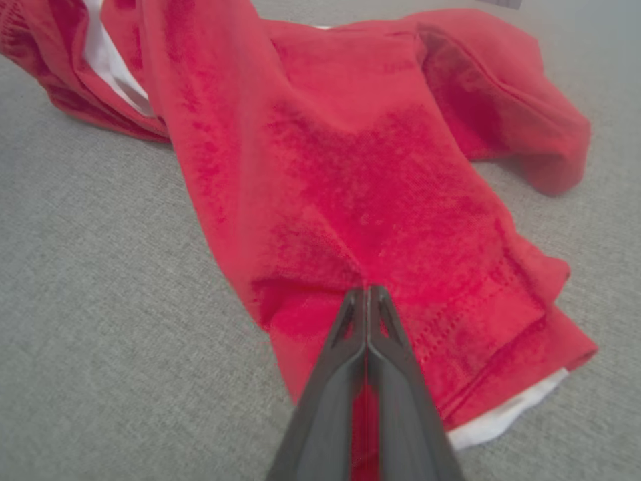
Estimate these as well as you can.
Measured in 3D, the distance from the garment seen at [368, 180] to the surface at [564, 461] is 96mm.
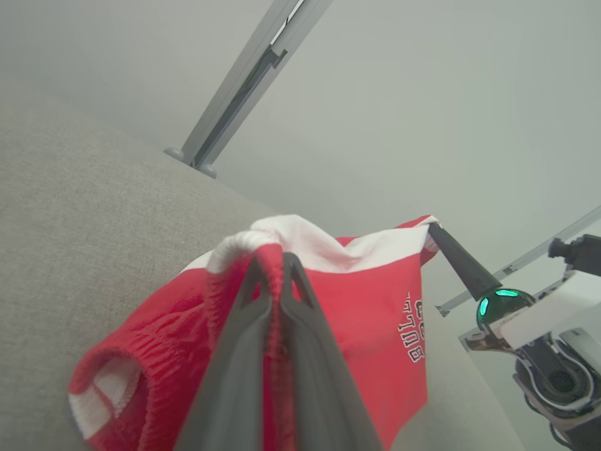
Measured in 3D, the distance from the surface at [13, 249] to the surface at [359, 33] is 583mm.
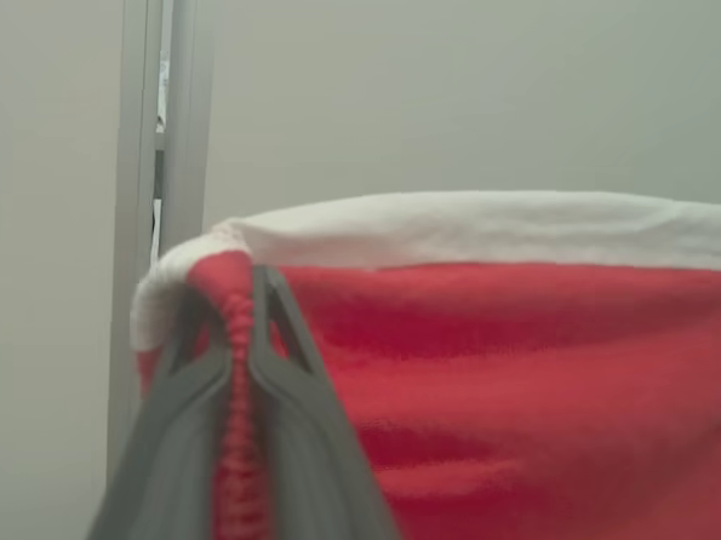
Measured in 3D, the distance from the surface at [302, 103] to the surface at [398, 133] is 105mm.
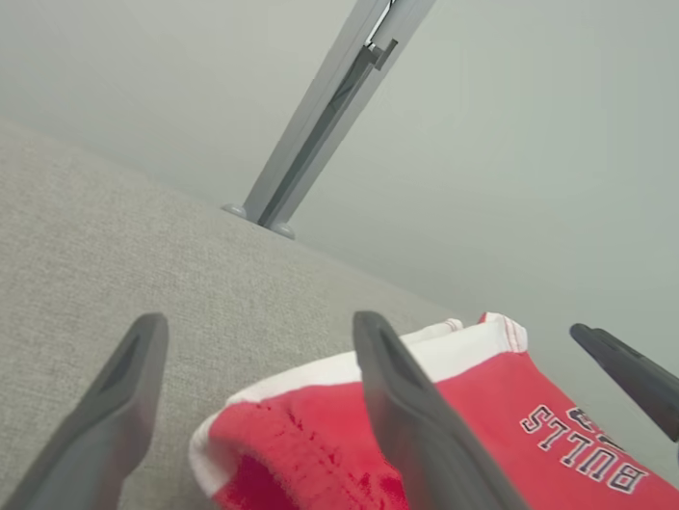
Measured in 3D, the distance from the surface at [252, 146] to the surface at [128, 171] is 301mm.
